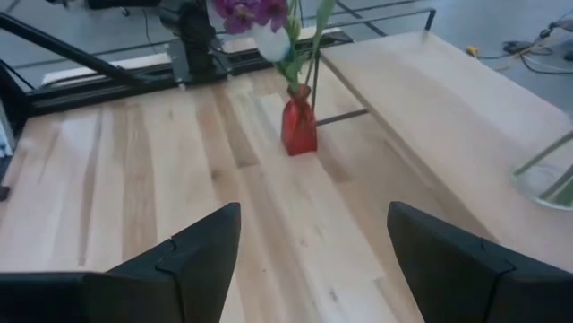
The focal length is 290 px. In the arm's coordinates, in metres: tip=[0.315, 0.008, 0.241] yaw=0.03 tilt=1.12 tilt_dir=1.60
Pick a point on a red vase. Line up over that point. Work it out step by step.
Red vase: at (300, 126)
Going straight down, the gripper lands: below the image
Gap right in the image ≈ 0.009 m
Gap up in the image ≈ 0.297 m
Image right, in the arm's axes = (cos(yaw), sin(yaw)) = (cos(0.03), sin(0.03)) = (1.000, 0.030)
Image up, in the arm's axes = (-sin(yaw), cos(yaw)) = (-0.030, 1.000)
Move = gap right × image right + gap up × image up = 0.009 × (1.000, 0.030) + 0.297 × (-0.030, 1.000) = (0.000, 0.297) m
Goal = tip + move = (0.315, 0.008) + (0.000, 0.297) = (0.315, 0.305) m
Length of the move = √(0.000² + 0.297²) = 0.297 m
Lined up before the move (within 0.02 m)? 0.297 ≥ 0.02, so no
